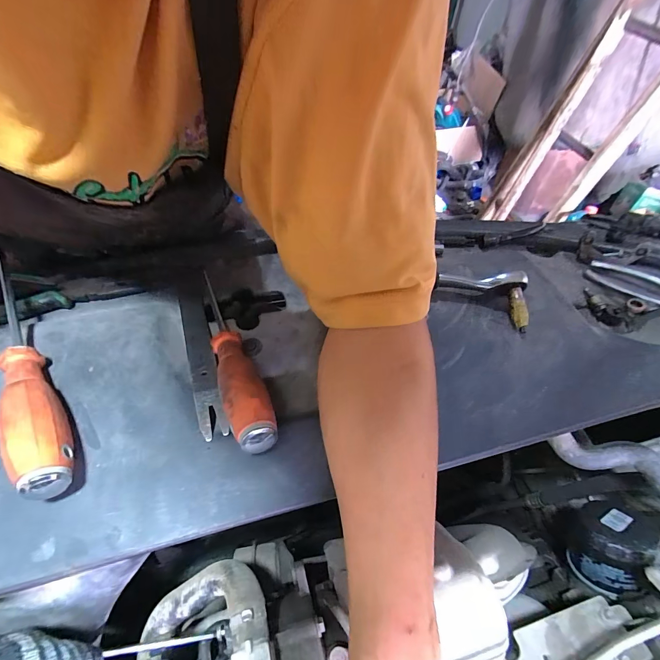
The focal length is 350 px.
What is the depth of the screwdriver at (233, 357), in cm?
29.6
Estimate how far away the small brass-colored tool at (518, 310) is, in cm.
31.7
